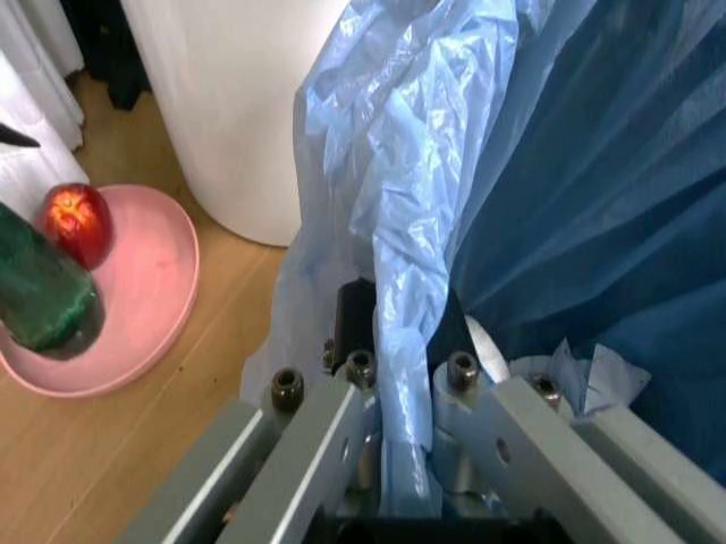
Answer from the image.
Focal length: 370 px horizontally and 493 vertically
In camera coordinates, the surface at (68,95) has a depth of 18.8 in.
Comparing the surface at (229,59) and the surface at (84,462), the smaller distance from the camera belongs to the surface at (229,59).
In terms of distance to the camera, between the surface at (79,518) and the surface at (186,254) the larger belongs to the surface at (186,254).
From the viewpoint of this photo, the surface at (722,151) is 6.3 in away.
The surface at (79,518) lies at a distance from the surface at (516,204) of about 16.8 in.
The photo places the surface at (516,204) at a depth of 8.4 in.
